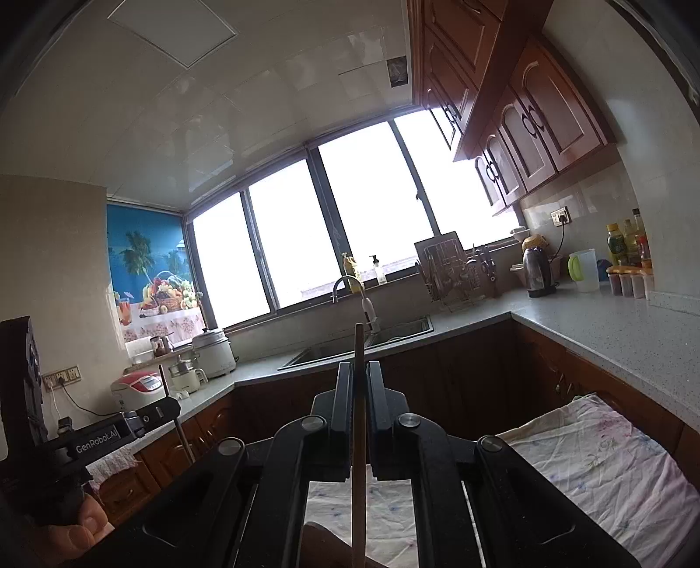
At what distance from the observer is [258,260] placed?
205.7 cm

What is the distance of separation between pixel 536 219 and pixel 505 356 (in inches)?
40.68

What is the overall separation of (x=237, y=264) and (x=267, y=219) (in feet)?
1.503

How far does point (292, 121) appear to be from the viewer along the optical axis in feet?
5.040

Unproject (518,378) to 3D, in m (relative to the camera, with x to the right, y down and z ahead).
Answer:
(0.726, 0.350, 1.011)

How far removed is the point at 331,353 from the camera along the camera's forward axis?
1532 millimetres

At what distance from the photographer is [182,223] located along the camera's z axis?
209.2cm

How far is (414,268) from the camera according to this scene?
174.4 centimetres

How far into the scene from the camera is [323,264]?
6.470 ft

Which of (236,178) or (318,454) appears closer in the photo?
(318,454)

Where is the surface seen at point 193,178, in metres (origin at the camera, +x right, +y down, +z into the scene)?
(-1.301, -0.970, 1.713)

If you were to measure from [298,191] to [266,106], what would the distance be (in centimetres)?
77.8

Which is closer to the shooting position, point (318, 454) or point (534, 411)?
point (318, 454)

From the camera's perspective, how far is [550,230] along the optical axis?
4.232 ft

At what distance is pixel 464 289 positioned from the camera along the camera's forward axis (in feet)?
4.667

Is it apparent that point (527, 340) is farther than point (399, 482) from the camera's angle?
Yes

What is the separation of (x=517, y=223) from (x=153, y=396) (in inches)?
95.53
